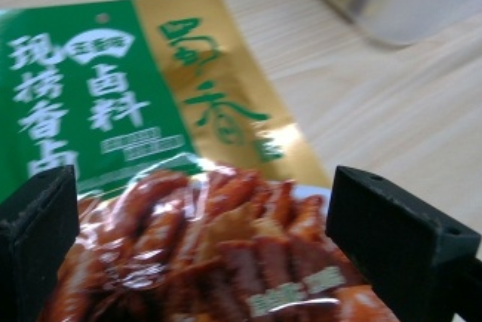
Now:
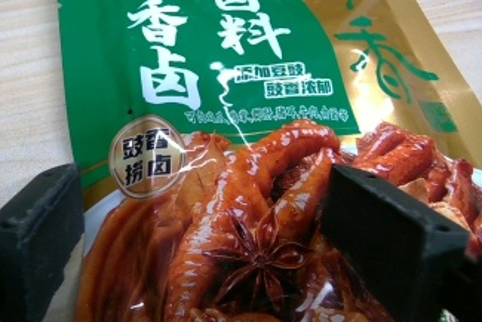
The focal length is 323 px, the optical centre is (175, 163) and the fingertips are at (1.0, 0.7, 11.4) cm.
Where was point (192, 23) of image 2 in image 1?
[71, 112]
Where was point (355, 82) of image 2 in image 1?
[198, 135]
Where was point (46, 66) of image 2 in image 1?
out of view
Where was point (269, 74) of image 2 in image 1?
[130, 141]
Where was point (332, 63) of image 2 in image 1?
[182, 122]
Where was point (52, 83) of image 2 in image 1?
out of view
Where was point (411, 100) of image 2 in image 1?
[244, 141]
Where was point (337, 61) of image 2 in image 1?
[185, 121]
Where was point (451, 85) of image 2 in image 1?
[280, 121]
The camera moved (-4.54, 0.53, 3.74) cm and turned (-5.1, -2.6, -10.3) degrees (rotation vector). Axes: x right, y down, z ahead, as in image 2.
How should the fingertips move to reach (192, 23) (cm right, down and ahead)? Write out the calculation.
Same point in image 1: (71, 112)
Lens distortion: small
Corrected for the turn = (71, 112) rotated by (5.1, 2.6, 10.3) degrees = (98, 66)
Parallax in x = 98 − 192 = -94 px
Pixels from centre = 98 − 175 = -77 px
Depth = (focal length × move right − pixels from centre × move ahead) / parallax = (323 × (-4.54) − (-77) × 3.74) / (-94) = (-1466.42 − (-287.98)) / (-94) = -1178.44 / (-94) = 12.5 cm
Right of the camera = (x − centre x) × depth / focal length = (192 − 175) × 12.5 / 323 = 0.7 cm
Down from the camera = (y − centre y) × depth / focal length = (23 − 163) × 12.5 / 323 = -5.4 cm
From the fingertips = (right, down, depth) − fingertips = (0.7, -5.4, 12.5) − (1.0, 0.7, 11.4) = (-0.3, -6.1, 1.1) cm
Between the fingers? no
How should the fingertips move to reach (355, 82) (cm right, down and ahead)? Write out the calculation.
Same point in image 1: (198, 135)
Lens distortion: small
Corrected for the turn = (198, 135) rotated by (5.1, 2.6, 10.3) degrees = (220, 112)
Parallax in x = 220 − 355 = -135 px
Pixels from centre = 220 − 175 = 45 px
Depth = (focal length × move right − pixels from centre × move ahead) / parallax = (323 × (-4.54) − 45 × 3.74) / (-135) = (-1466.42 − 168.3) / (-135) = -1634.72 / (-135) = 12.1 cm
Right of the camera = (x − centre x) × depth / focal length = (355 − 175) × 12.1 / 323 = 6.7 cm
Down from the camera = (y − centre y) × depth / focal length = (82 − 163) × 12.1 / 323 = -3.0 cm
From the fingertips = (right, down, depth) − fingertips = (6.7, -3.0, 12.1) − (1.0, 0.7, 11.4) = (5.7, -3.7, 0.7) cm
Between the fingers? no
